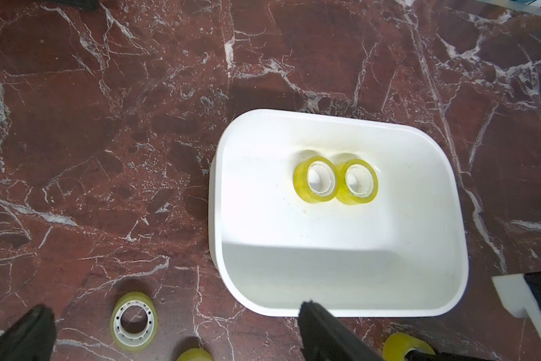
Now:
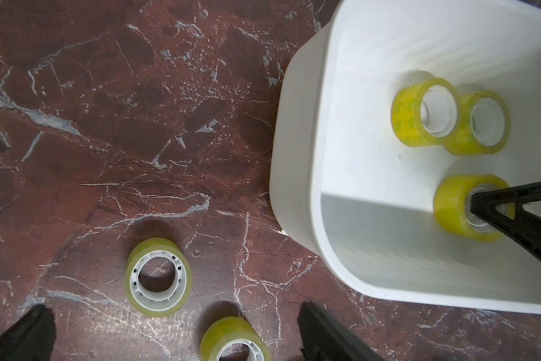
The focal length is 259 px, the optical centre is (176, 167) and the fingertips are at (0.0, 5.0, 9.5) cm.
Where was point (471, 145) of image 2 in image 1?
[351, 198]
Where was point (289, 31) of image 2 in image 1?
[212, 137]
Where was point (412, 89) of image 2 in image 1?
[302, 164]
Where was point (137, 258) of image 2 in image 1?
[118, 308]
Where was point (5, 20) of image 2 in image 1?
[27, 159]
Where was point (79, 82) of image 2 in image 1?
[75, 190]
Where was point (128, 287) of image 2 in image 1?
[113, 331]
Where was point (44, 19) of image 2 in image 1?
[52, 155]
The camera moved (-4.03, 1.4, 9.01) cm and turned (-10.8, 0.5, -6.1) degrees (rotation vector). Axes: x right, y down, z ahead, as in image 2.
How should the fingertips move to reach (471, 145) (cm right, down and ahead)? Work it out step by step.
In image 1: (351, 198)
Lens distortion: small
Without the rotation = (351, 198) rotated by (10.8, -0.5, 6.1) degrees = (344, 167)
Parallax in x = 344 - 471 = -127 px
Pixels from centre = 344 - 176 = 168 px
Depth = (focal length * move right - pixels from centre * move ahead) / parallax = (259 * (-4.03) - 168 * 9.01) / (-127) = (-1043.77 - 1513.68) / (-127) = -2557.45 / (-127) = 20.1 cm
Right of the camera ~ 23.0 cm
Down from the camera ~ -1.6 cm
From the fingertips = (right, down, depth) - fingertips = (23.0, -1.6, 20.1) - (0.0, 5.0, 9.5) = (23.0, -6.6, 10.6) cm
Between the fingers? no
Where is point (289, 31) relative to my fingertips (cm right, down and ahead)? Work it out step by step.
In image 1: (212, 137)
Lens distortion: small
Without the rotation = (212, 137) rotated by (10.8, -0.5, 6.1) degrees = (217, 90)
Parallax in x = 217 - 289 = -72 px
Pixels from centre = 217 - 176 = 41 px
Depth = (focal length * move right - pixels from centre * move ahead) / parallax = (259 * (-4.03) - 41 * 9.01) / (-72) = (-1043.77 - 369.41) / (-72) = -1413.18 / (-72) = 19.6 cm
Right of the camera ~ 8.6 cm
Down from the camera ~ -9.7 cm
From the fingertips = (right, down, depth) - fingertips = (8.6, -9.7, 19.6) - (0.0, 5.0, 9.5) = (8.6, -14.7, 10.1) cm
Between the fingers? no
